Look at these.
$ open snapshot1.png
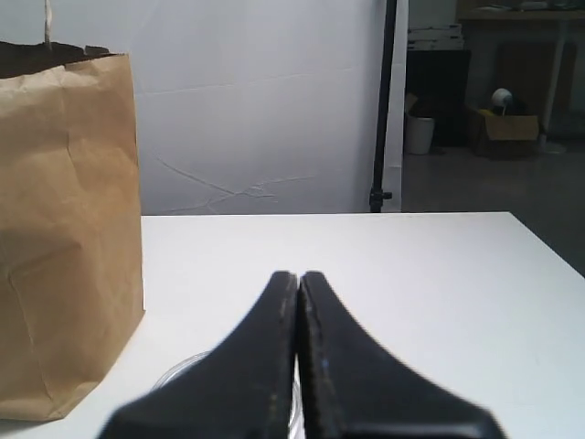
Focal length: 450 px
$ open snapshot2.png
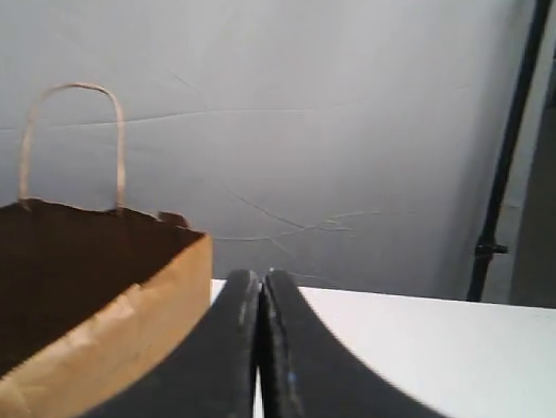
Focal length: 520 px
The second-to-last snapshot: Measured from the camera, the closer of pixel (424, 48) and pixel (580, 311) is pixel (580, 311).
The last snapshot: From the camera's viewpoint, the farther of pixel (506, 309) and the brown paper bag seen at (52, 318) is pixel (506, 309).
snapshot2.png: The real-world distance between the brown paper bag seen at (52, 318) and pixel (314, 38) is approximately fifty-five centimetres.
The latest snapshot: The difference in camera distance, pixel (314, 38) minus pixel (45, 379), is fifty-three centimetres.
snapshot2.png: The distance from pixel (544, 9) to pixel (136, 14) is fifty-nine centimetres.
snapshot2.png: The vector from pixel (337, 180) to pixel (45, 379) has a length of sixty-nine centimetres.
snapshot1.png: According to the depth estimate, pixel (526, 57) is three hundred sixty centimetres from the camera.
